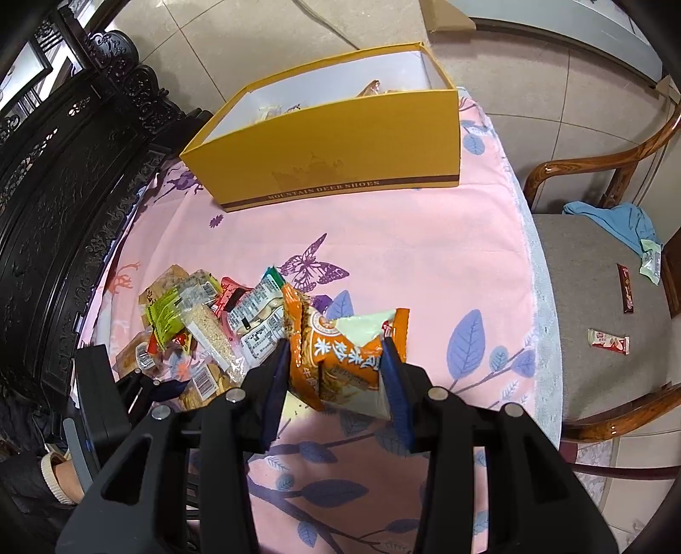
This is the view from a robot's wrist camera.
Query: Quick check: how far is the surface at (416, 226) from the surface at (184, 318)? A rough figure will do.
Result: About 25 cm.
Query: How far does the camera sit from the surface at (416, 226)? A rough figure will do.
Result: About 26 cm.
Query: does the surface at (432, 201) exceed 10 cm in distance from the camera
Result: Yes.
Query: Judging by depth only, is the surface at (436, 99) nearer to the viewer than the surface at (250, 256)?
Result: Yes.
